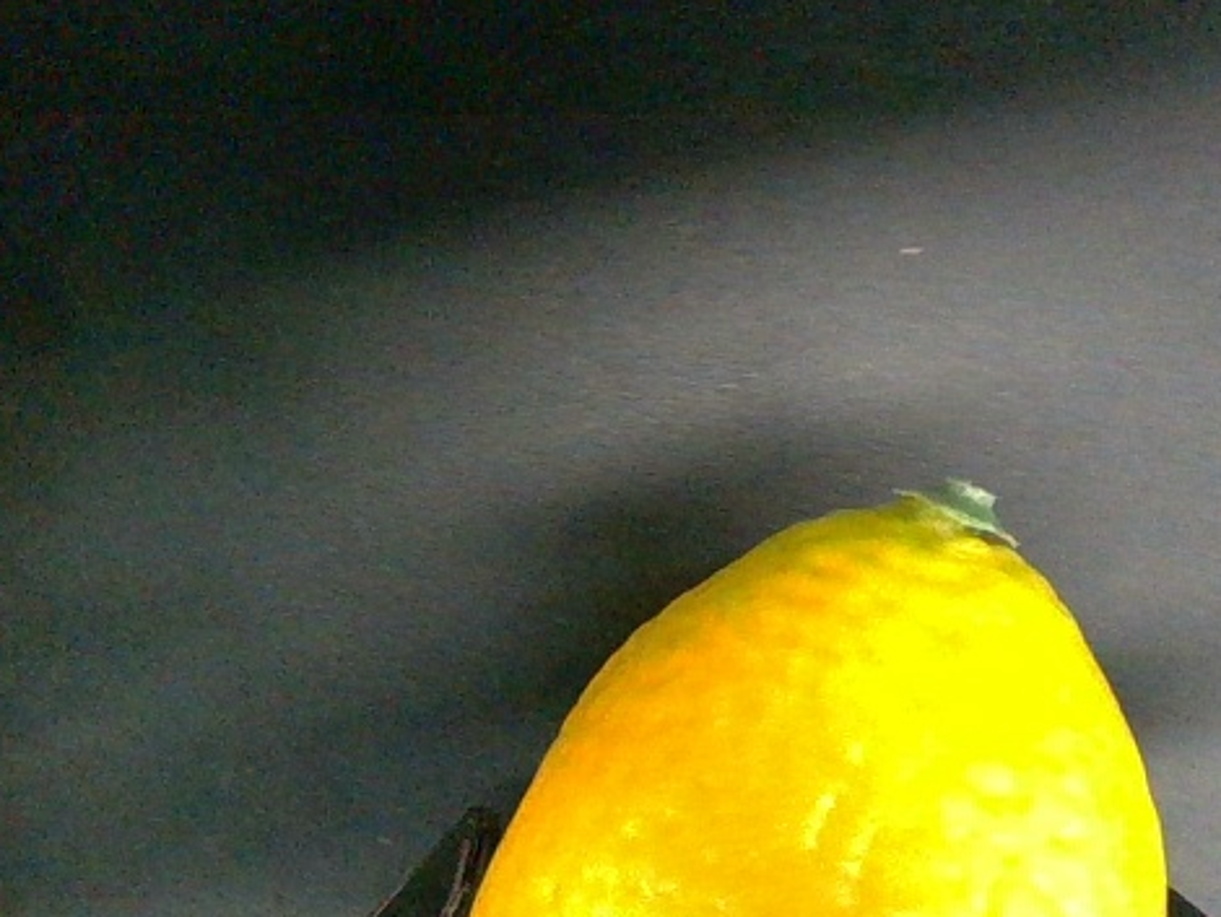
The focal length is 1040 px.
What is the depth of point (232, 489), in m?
0.132
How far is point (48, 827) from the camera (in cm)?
14.2
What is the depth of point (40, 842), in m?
0.142
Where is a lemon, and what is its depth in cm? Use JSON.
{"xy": [811, 887], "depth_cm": 6.3}
